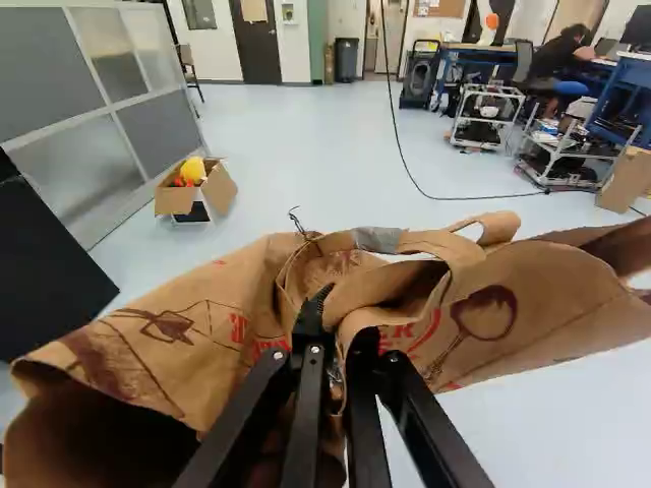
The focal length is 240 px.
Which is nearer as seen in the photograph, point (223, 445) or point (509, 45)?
point (223, 445)

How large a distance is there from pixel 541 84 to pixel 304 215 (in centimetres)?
337.9

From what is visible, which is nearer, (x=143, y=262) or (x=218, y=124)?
(x=143, y=262)

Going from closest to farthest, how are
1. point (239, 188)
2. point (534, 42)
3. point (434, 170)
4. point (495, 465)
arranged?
point (495, 465), point (239, 188), point (434, 170), point (534, 42)

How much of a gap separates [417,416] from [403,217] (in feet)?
5.631

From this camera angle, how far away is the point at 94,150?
1387 millimetres

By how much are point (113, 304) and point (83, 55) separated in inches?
52.02

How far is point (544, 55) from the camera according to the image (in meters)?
2.892

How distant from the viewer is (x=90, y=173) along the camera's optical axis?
1.393 m

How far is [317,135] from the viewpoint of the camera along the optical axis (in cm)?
300.7

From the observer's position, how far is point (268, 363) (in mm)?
122

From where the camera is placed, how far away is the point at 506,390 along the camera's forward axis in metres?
0.885

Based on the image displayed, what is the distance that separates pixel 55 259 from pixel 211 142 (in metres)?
2.314

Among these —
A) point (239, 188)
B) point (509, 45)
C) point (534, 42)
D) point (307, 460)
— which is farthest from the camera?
point (534, 42)

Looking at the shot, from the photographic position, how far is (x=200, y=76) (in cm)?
582.3

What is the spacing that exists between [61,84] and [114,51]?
1.375 ft

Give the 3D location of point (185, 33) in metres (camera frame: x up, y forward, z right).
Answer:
(4.857, 5.257, -3.277)

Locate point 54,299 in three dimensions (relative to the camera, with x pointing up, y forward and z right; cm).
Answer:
(-18.1, 93.1, -110.1)

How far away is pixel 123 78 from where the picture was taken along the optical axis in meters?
1.471

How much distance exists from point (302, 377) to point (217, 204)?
173.5 centimetres

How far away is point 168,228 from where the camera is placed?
161.0cm

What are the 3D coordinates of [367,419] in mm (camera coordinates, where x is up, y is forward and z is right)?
(-66, 97, 13)

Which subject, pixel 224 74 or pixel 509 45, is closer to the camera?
pixel 509 45
